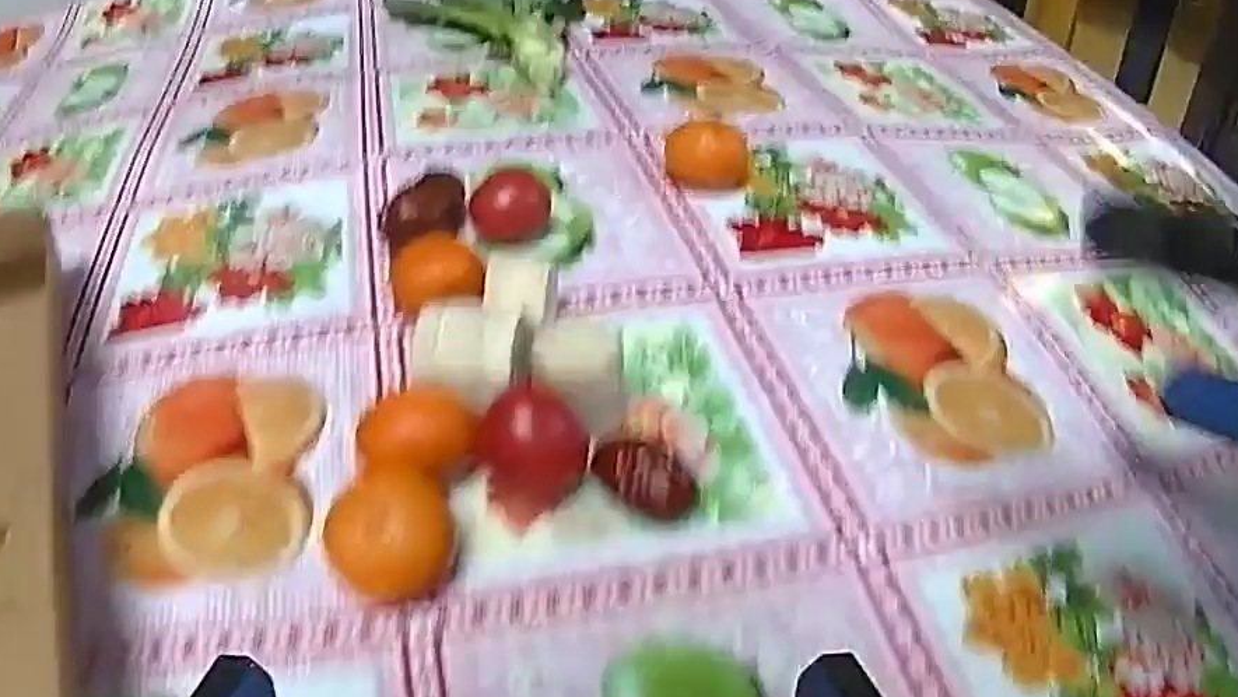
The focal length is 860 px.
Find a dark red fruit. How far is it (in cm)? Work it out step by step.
Position in the image: (644, 479)
Opposite edges: (610, 439), (686, 516)
Apparent size = sqrt((686 - 610)**2 + (516 - 439)**2) = 108 px
Actual size ~ 2.9 cm
Distance = focal length * actual size / apparent size = 860 * 2.9 / 108 = 23.1 cm
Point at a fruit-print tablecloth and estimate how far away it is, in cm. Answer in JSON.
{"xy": [858, 616], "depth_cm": 21.4}
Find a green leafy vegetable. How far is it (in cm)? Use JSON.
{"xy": [501, 14], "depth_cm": 46.0}
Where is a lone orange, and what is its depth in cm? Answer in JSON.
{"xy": [707, 154], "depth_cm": 34.3}
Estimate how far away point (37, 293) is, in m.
0.32
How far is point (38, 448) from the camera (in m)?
0.25
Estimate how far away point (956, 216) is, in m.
0.35
